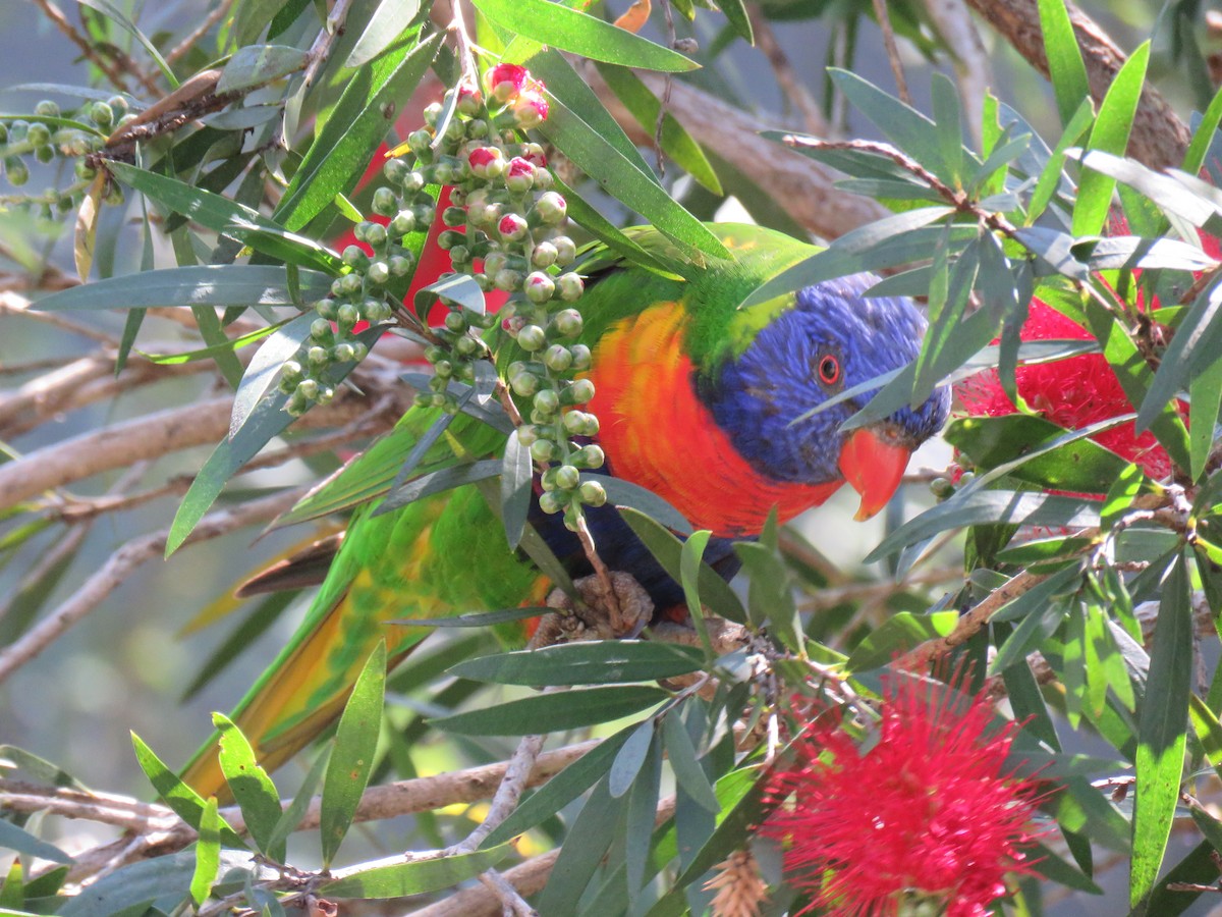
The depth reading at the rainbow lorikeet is twenty-two inches.
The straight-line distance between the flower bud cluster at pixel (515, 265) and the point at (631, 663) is four inches.
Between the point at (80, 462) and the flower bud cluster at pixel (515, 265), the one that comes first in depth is the flower bud cluster at pixel (515, 265).
